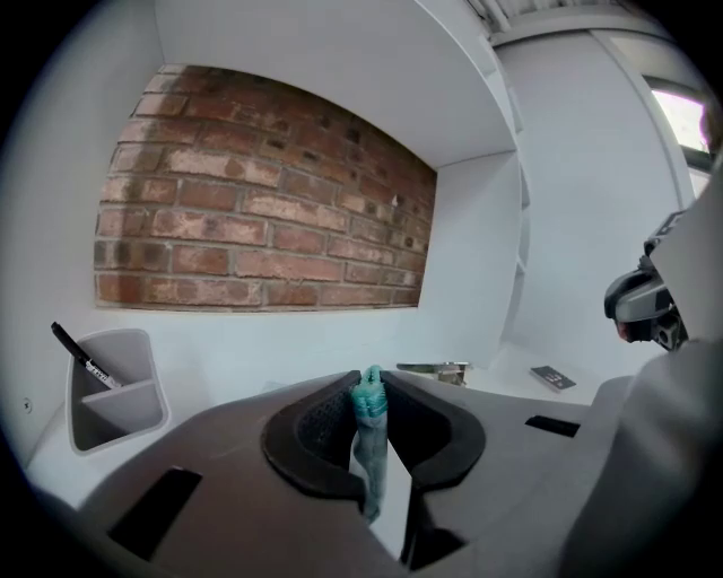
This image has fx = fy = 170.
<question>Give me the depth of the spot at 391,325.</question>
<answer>about 15.9 in</answer>
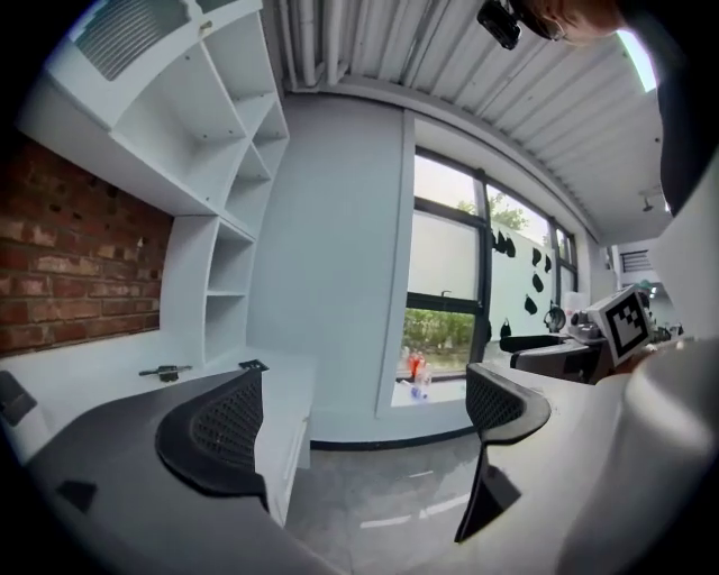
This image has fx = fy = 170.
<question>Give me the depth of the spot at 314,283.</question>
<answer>about 34.5 in</answer>
